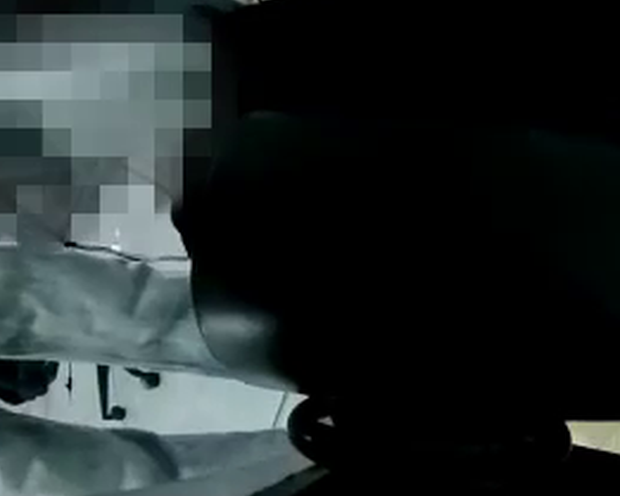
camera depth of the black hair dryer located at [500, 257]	2.5 inches
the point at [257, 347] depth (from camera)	3.5 inches
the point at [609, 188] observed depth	2.0 inches
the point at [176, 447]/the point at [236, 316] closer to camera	the point at [236, 316]
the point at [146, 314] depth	17.2 inches
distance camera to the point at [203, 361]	18.9 inches
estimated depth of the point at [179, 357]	18.3 inches
